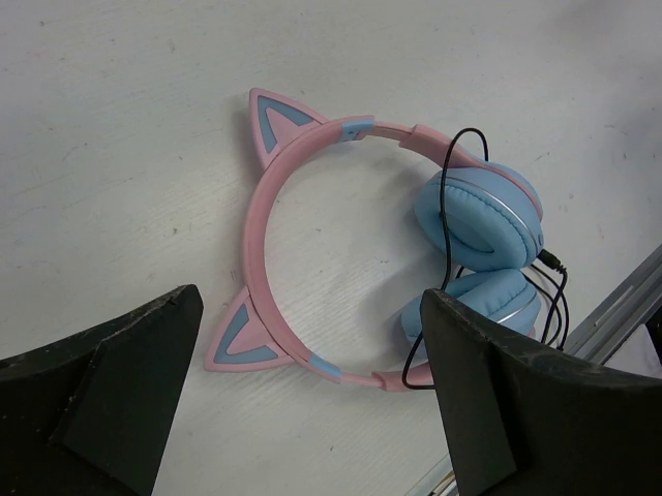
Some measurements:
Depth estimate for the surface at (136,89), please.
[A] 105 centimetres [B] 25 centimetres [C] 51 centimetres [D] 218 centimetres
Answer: B
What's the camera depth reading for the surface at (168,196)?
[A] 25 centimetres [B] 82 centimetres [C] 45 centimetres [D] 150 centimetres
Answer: A
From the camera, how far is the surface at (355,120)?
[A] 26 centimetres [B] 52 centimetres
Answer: A
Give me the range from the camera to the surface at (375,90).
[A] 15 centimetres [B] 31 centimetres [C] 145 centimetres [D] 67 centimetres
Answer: B
